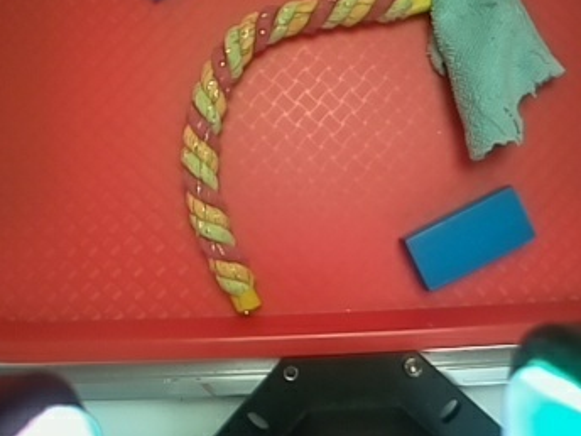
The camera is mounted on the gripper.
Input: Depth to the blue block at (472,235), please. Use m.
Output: The depth is 0.271 m.
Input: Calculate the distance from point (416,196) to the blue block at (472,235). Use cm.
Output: Roughly 3.5 cm in a straight line.
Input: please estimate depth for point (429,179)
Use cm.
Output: Point (429,179) sits about 28.8 cm away.
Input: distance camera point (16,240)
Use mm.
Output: About 290 mm.
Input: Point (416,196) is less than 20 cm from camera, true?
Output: Nope.
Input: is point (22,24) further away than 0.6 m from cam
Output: Nope.
